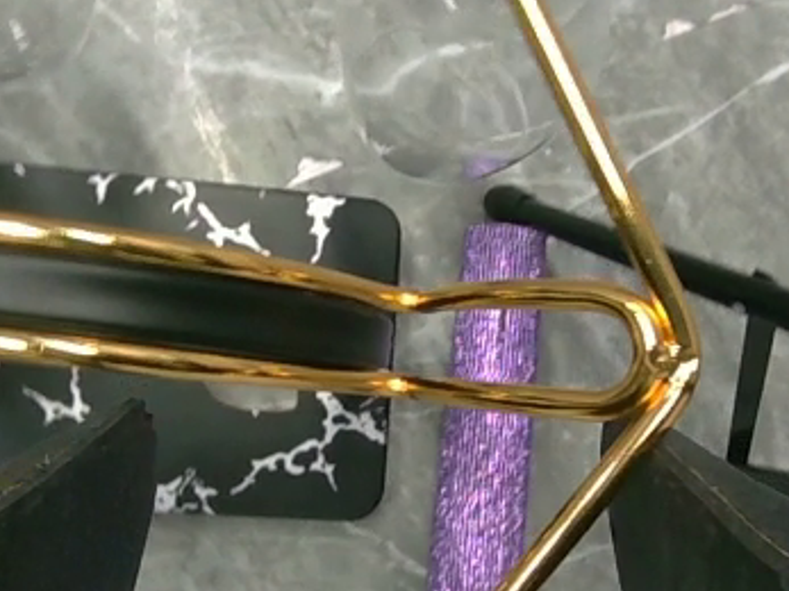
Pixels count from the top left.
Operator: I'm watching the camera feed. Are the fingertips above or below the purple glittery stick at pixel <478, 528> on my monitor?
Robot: above
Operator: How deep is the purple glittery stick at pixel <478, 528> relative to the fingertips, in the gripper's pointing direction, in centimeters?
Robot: 9.0 cm
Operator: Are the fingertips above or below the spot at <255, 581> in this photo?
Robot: above
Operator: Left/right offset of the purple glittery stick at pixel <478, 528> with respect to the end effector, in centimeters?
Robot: right 3.4 cm
